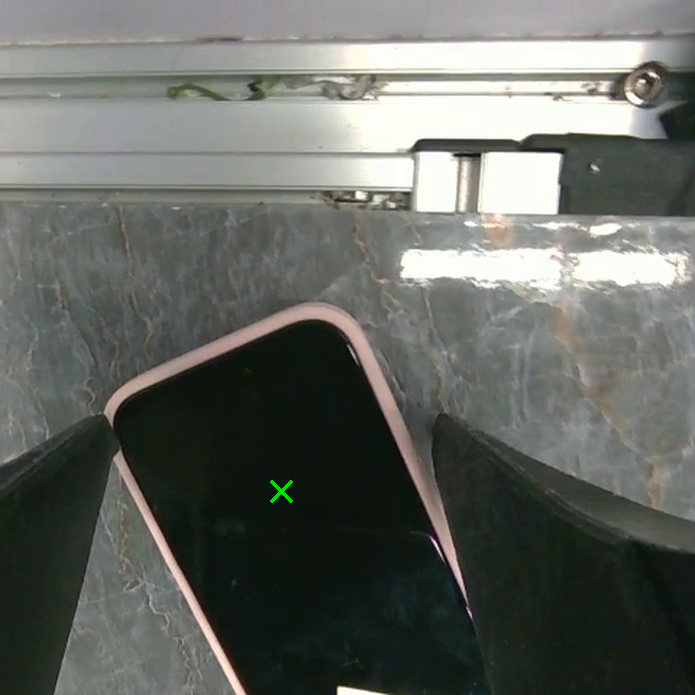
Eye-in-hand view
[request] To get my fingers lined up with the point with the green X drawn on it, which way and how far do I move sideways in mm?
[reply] 3 mm to the right
